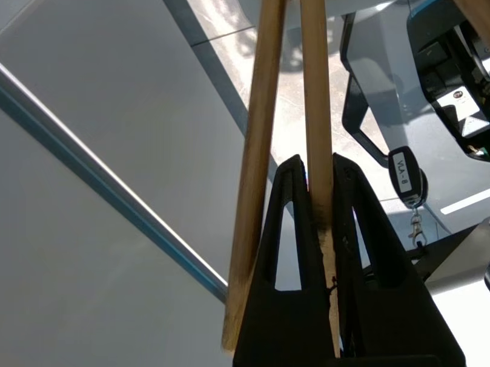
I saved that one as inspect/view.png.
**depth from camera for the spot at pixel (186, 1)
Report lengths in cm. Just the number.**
78.2

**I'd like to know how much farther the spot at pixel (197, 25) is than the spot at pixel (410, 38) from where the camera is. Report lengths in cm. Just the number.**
32.4

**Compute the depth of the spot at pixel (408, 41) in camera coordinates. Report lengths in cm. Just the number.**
49.0

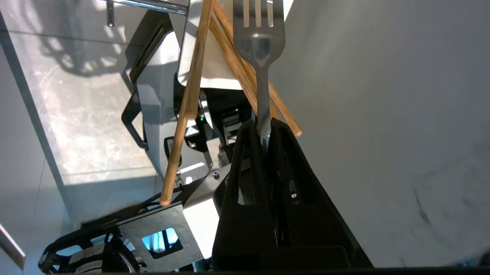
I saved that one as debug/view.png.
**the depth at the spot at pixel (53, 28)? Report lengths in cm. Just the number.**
67.0

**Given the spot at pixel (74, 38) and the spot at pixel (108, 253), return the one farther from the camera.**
spot at pixel (74, 38)

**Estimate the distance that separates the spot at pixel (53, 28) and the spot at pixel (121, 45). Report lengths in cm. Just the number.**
16.8

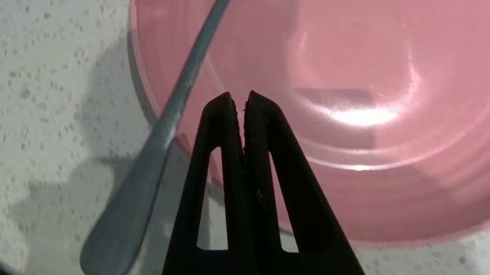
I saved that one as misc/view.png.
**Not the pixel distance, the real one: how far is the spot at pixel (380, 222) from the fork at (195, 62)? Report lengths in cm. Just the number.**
9.6

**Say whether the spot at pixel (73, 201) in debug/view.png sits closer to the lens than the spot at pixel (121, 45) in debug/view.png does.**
no

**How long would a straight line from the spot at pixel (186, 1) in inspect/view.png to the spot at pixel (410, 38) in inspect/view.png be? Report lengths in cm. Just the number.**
47.0

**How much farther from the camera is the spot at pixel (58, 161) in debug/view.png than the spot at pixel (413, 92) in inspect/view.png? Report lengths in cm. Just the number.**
44.1

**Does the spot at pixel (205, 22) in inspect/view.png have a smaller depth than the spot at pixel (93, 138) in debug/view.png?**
yes

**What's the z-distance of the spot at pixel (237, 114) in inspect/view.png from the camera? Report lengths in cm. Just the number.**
92.3

